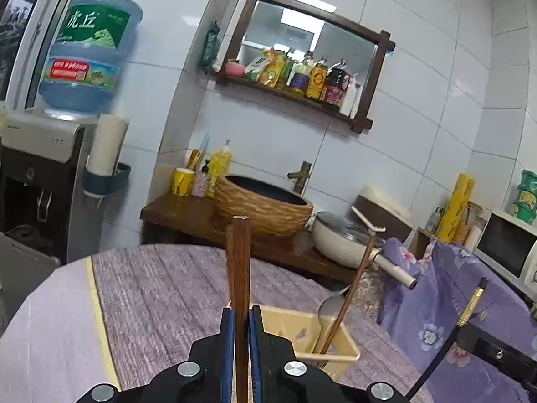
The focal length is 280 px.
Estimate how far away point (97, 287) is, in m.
0.442
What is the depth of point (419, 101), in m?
1.072
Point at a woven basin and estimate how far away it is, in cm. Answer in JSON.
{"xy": [276, 211], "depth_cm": 89.2}
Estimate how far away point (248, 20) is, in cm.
97.4
